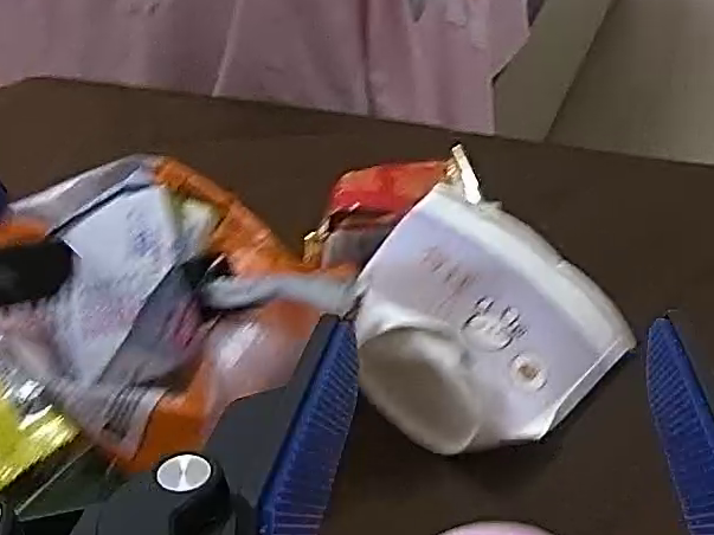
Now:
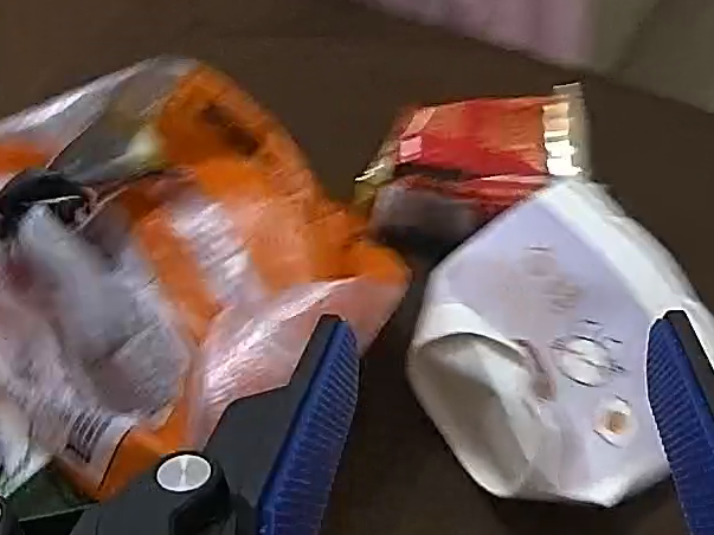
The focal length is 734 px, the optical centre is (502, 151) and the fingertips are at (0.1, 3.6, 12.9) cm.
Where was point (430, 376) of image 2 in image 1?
[372, 370]
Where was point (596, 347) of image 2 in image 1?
[496, 318]
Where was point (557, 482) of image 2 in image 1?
[499, 430]
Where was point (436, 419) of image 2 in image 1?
[386, 397]
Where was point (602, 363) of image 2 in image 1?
[503, 330]
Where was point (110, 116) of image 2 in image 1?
[102, 196]
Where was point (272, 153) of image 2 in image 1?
[236, 219]
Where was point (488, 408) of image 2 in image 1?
[431, 385]
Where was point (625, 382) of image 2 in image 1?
[526, 341]
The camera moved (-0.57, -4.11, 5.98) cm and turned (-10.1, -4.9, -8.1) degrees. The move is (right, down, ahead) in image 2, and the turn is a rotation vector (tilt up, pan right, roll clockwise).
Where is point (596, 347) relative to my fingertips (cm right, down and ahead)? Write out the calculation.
Same point in image 1: (496, 318)
Lens distortion: small
With the camera's turn undone = (496, 318) rotated by (10.1, 4.9, 8.1) degrees = (544, 188)
Disparity in y = 188 - 347 = -159 px
Pixels from centre = 188 - 151 = 37 px
Depth = (focal length * move down - pixels from centre * move ahead) / disparity = (734 * (-4.11) - 37 * 5.98) / (-159) = (-3016.74 - 221.26) / (-159) = -3238 / (-159) = 20.4 cm
Right of the camera ~ 2.7 cm
Down from the camera ~ 5.6 cm
Offset = (right, down, depth) - fingertips = (2.7, 5.6, 20.4) - (0.1, 3.6, 12.9) = (2.6, 2.0, 7.5) cm
Would closing now pinch that exact spot? no
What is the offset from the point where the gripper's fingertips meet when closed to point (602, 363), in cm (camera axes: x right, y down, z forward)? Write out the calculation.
Same point in image 1: (503, 330)
Lens distortion: small
With the camera's turn undone = (503, 330) rotated by (10.1, 4.9, 8.1) degrees = (549, 201)
Disparity in y = 201 - 363 = -162 px
Pixels from centre = 201 - 151 = 50 px
Depth = (focal length * move down - pixels from centre * move ahead) / disparity = (734 * (-4.11) - 50 * 5.98) / (-162) = (-3016.74 - 299) / (-162) = -3315.74 / (-162) = 20.5 cm
Right of the camera ~ 2.9 cm
Down from the camera ~ 6.2 cm
Offset = (right, down, depth) - fingertips = (2.9, 6.2, 20.5) - (0.1, 3.6, 12.9) = (2.8, 2.6, 7.6) cm
Would closing now pinch that exact spot? no
